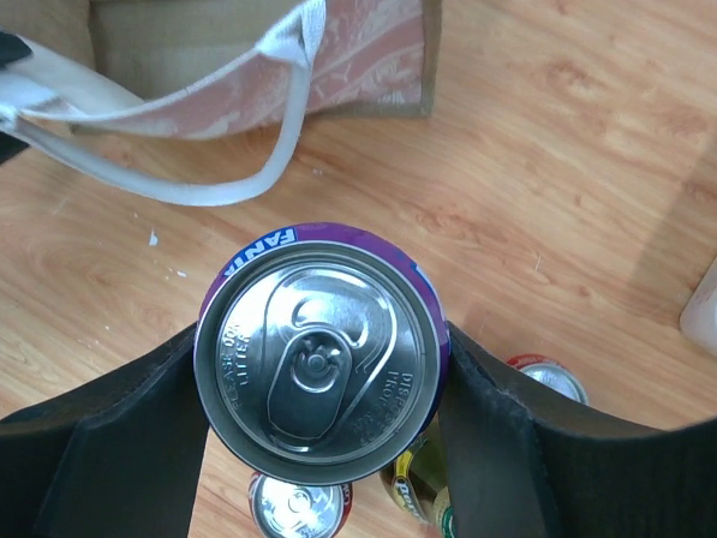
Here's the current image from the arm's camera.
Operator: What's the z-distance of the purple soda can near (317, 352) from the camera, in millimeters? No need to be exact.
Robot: 109 mm
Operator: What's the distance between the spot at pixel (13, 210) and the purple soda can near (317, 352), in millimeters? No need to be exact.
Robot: 439 mm
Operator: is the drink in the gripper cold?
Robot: Can't tell temperature from a photo
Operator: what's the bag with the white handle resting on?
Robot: The bag is on the wood-grain surface.
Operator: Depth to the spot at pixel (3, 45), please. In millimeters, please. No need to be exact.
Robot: 223 mm
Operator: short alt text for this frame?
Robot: Gripper holding a can above a wooden surface
